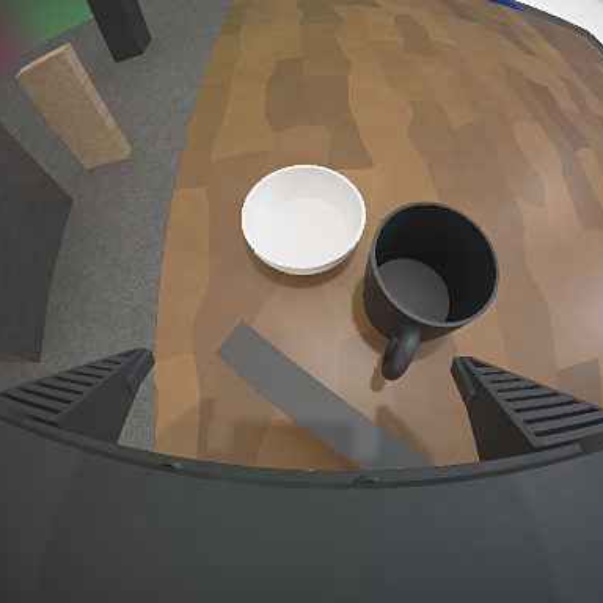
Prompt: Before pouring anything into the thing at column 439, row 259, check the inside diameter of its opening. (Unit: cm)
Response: ~6.9 cm

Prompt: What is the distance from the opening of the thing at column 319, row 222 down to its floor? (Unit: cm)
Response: ~2.7 cm

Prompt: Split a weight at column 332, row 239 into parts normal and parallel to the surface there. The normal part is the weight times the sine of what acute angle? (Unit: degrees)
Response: ~90 degrees

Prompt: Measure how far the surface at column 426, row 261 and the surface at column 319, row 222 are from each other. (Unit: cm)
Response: ~8.6 cm

